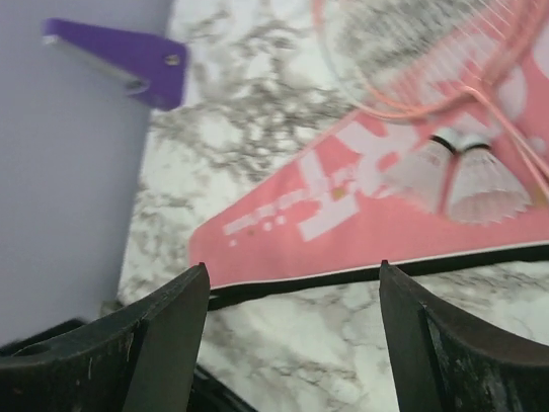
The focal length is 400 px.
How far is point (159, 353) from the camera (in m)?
0.099
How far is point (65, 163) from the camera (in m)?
0.690
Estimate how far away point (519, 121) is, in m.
0.342
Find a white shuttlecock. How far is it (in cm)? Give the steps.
Location: (485, 194)
Edges: (447, 209), (504, 166)
Span in pixels = √((504 − 447)² + (209 − 166)²) = 71 px
Real span ≈ 5.6 cm
Distance = focal length × real span / span in pixels = 400 × 5.6 / 71 = 31.5 cm
